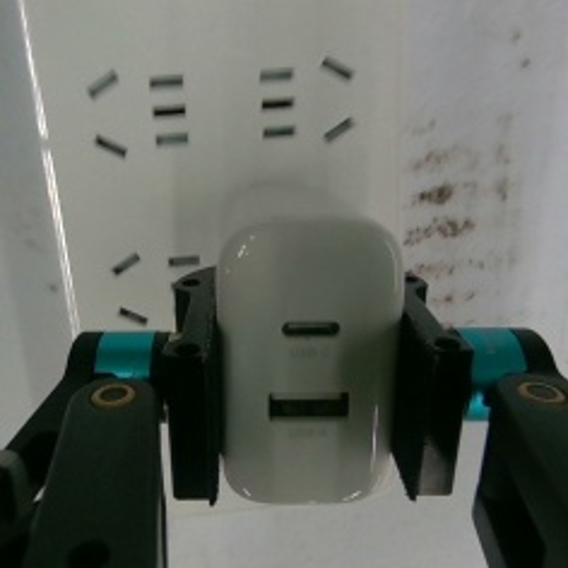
Query: Vertically in the image, from the glossy white rectangular charger block at (309, 352) to the white power strip: up or down?
Result: up
Query: Moving the glossy white rectangular charger block at (309, 352) toward the white power strip: is that a move to the left or to the right in this view?
Result: left
Query: Does the glossy white rectangular charger block at (309, 352) measure narrower than 1 centimetre? Write 1 for yes and 0 for no.
Result: 0
